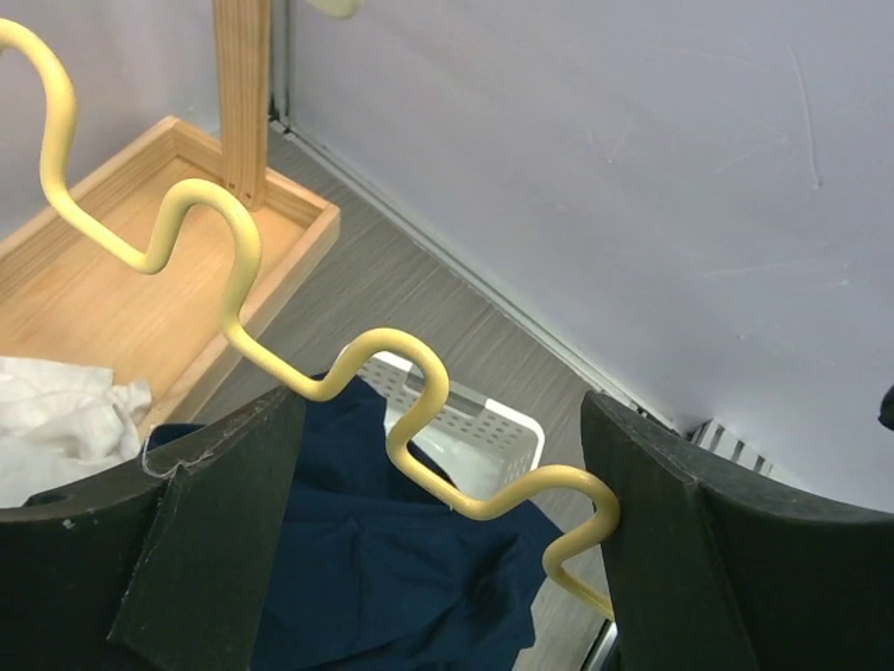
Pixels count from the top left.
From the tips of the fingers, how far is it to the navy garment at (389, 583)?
approx 0.243 m
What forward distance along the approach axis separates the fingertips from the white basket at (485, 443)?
Roughly 0.196 m ahead of the tips.
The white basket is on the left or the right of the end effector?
That's right.
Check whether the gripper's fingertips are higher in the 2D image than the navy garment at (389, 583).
Yes.
